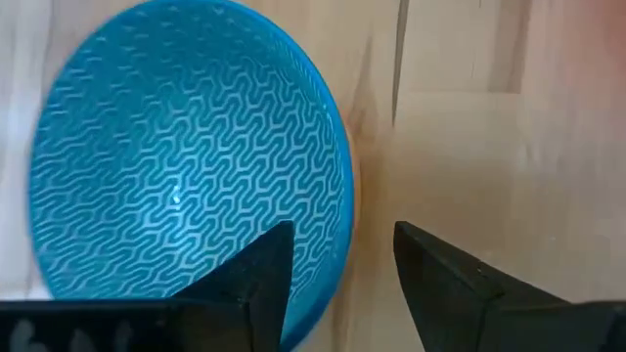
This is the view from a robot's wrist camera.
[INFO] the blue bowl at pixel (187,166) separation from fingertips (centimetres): 6.9
